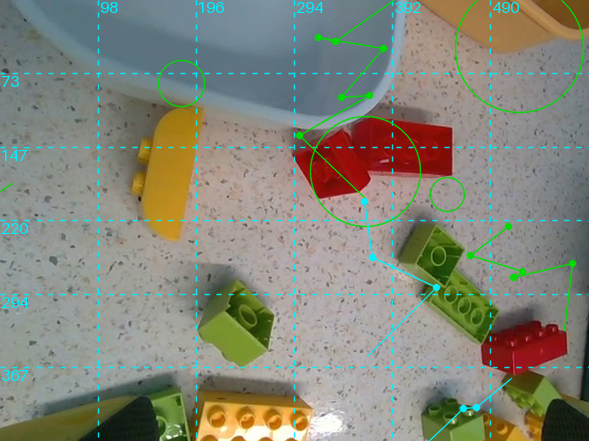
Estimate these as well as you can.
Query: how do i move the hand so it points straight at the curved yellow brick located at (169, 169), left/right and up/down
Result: The offset is 3.2 inches left and 0.9 inches up.
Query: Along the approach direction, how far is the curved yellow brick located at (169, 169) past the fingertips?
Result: 4.9 inches from the fingertips.
